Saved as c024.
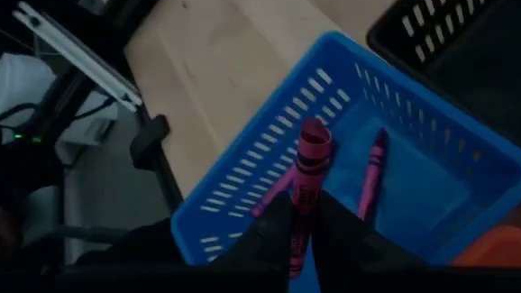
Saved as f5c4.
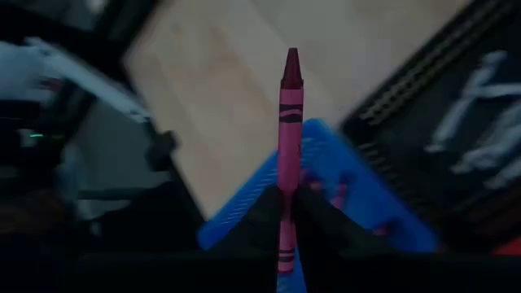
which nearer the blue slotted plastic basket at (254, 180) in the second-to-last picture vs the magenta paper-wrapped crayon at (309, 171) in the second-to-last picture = The magenta paper-wrapped crayon.
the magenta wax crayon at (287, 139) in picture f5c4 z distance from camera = 89mm.
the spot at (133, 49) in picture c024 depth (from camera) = 380mm.
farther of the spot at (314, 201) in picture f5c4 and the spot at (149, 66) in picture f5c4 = The spot at (149, 66) in picture f5c4.
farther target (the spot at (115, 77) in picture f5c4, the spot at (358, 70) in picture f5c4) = The spot at (115, 77) in picture f5c4.
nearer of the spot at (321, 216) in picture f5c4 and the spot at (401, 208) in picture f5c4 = The spot at (321, 216) in picture f5c4.
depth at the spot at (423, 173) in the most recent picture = 201mm.
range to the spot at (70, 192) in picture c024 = 1970mm.
